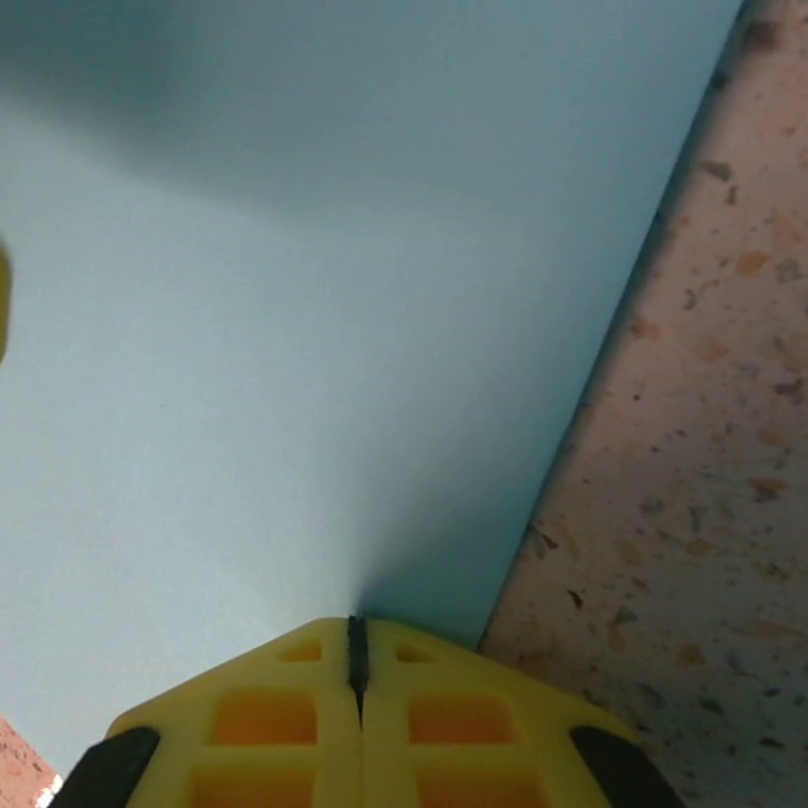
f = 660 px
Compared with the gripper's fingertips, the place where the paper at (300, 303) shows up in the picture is higher.
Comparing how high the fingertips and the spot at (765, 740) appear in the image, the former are higher.
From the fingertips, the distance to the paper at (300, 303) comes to 5.0 centimeters.
